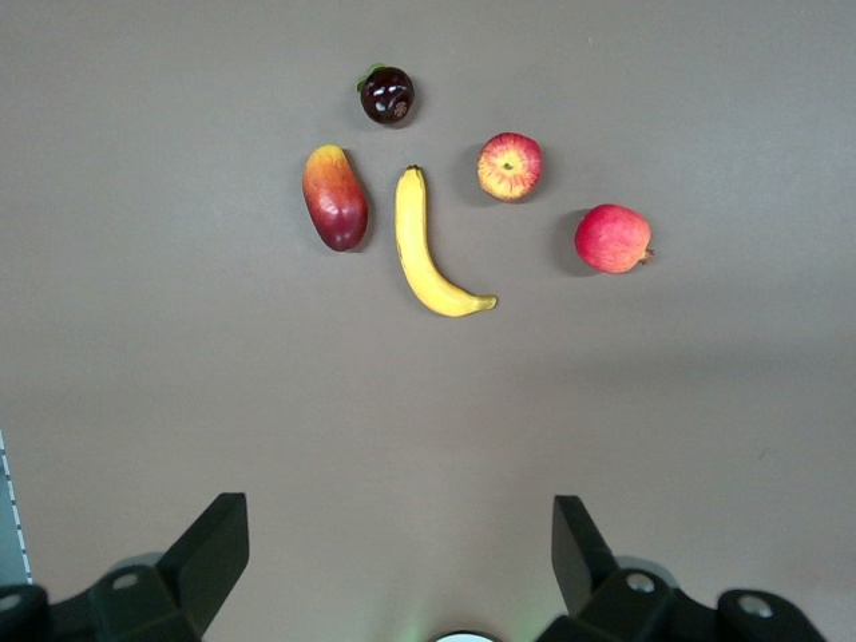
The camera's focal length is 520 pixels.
**Approaching the banana to sweep it over to the pinkish fruit at [613, 234]: come at it from the right or left, in camera terms?**
Left.

**Which vertical line of a 3x3 composition grid lies farther from the pinkish fruit at [613, 234]: right or left?**
Left.

